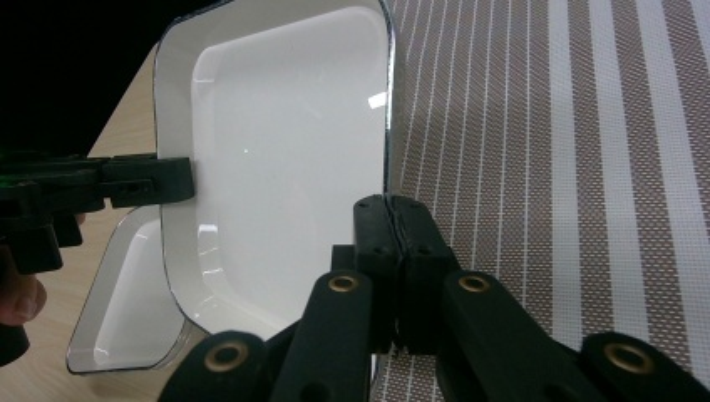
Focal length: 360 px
Operator: What distance separates point <673, 84> from the camera? Report lengths in inches. Answer in a sentence.
Robot: It's about 7.3 inches away.
Operator: What distance separates point <514, 94> from the camera? Report lengths in inches. Answer in a sentence.
Robot: It's about 9.0 inches away.
Operator: What distance separates point <591, 215> from the camera? Report lengths in inches. Answer in a sentence.
Robot: It's about 6.9 inches away.
Operator: What distance separates point <262, 238> from the camera? Report lengths in inches. Answer in a sentence.
Robot: It's about 7.2 inches away.
